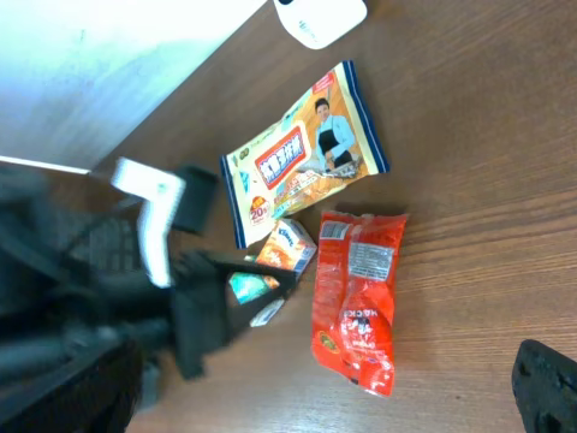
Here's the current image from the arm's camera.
- Working up from the photo's lower edge, would the orange pack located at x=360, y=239 be met sooner than the packet located at x=317, y=150? Return JSON.
- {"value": "yes"}
- In a NumPy image array indexed as img[row, col] with row 0 at the top, is the row index of the packet located at x=317, y=150 larger than that of the orange pack? Return JSON.
- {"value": "no"}
